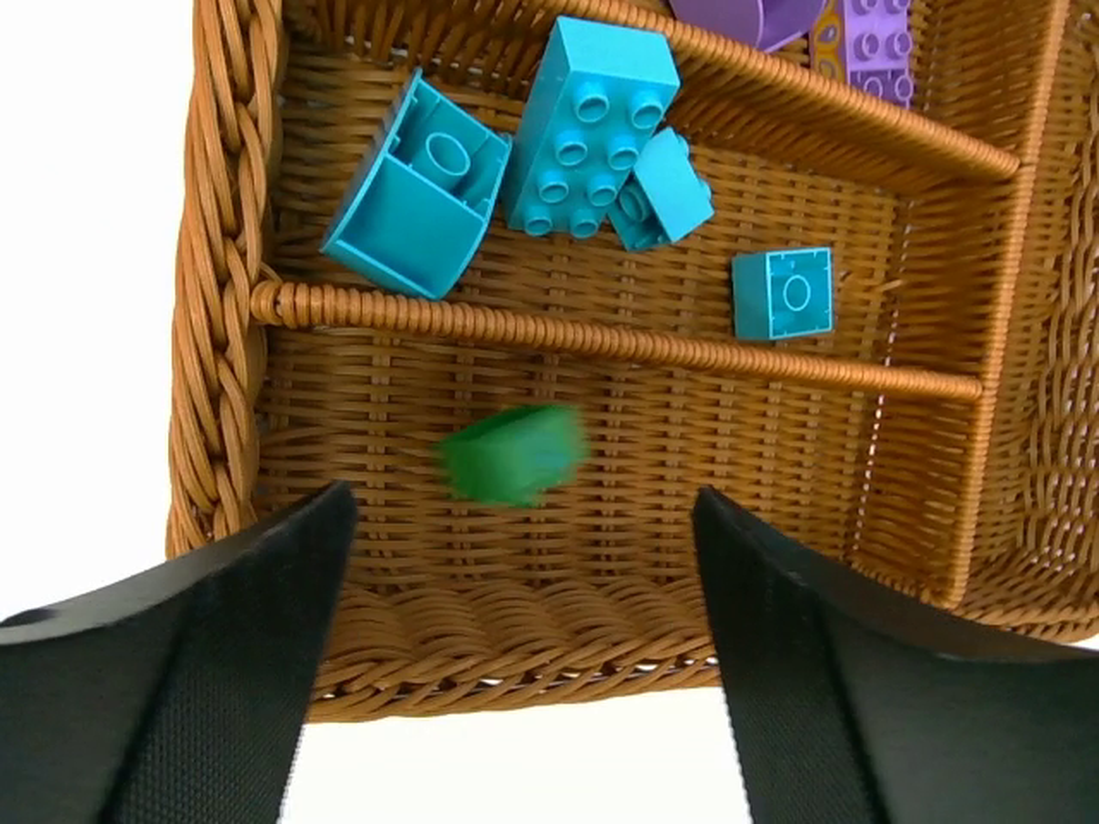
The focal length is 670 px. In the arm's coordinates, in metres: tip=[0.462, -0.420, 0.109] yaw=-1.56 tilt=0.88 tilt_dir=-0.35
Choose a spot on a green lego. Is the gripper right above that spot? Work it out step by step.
Green lego: pixel (512, 454)
Spot straight below the gripper: (448, 458)
Gap right in the picture ≈ 0.014 m
Gap up in the picture ≈ 0.003 m
Picture right, in the arm's axes = (cos(yaw), sin(yaw)) = (cos(-1.56), sin(-1.56)) = (0.011, -1.000)
Picture up, in the arm's axes = (-sin(yaw), cos(yaw)) = (1.000, 0.011)
Move = gap right · picture right + gap up · picture up = 0.014 · (0.011, -1.000) + 0.003 · (1.000, 0.011) = (0.003, -0.014) m
Target = tip + move = (0.462, -0.420) + (0.003, -0.014) = (0.465, -0.434) m
Length of the move = √(0.003² + (-0.014)²) = 0.014 m
Lined up (within 0.02 m)? 0.014 < 0.02, so yes
